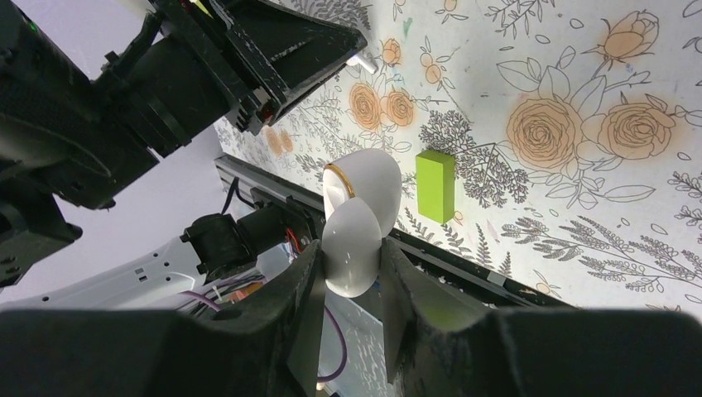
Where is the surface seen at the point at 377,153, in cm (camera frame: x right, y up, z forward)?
(1.0, 2.1, 15.3)

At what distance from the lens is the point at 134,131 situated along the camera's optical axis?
204mm

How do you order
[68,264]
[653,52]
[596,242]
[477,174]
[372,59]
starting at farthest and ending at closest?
1. [68,264]
2. [372,59]
3. [477,174]
4. [596,242]
5. [653,52]

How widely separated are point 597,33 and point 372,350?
466 mm

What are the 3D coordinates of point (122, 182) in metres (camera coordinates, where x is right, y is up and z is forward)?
(-0.137, 0.012, 0.210)

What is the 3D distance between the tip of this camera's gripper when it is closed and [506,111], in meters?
0.122

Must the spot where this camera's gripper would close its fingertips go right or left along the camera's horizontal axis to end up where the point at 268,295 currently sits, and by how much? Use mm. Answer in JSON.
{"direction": "left", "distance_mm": 20}

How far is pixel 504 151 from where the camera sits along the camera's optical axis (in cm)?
21.3

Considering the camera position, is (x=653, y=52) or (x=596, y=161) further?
(x=596, y=161)

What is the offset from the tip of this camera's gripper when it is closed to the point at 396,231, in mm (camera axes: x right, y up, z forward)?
(41, -10, 194)

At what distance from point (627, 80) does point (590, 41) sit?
2.3 cm

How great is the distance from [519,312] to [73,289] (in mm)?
492

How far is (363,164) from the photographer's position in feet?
0.472

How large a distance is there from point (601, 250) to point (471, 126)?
100 millimetres

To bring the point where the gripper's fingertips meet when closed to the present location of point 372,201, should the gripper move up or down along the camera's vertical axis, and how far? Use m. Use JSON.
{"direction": "up", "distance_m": 0.019}

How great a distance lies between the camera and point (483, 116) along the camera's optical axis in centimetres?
21.4

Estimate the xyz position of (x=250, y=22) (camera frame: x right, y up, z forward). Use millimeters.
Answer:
(-63, 109, 215)

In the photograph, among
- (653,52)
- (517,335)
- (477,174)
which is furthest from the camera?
(477,174)

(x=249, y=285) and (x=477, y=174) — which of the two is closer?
(x=477, y=174)

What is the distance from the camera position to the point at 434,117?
0.801ft

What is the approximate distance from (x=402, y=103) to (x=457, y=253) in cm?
12.4

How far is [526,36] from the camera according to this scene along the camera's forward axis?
0.576 feet

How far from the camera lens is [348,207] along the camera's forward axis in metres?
0.129

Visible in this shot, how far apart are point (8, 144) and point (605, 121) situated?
0.868ft

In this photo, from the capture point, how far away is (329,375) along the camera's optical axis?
2.520 ft

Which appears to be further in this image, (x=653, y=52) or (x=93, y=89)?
(x=93, y=89)

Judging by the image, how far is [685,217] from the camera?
0.509 ft
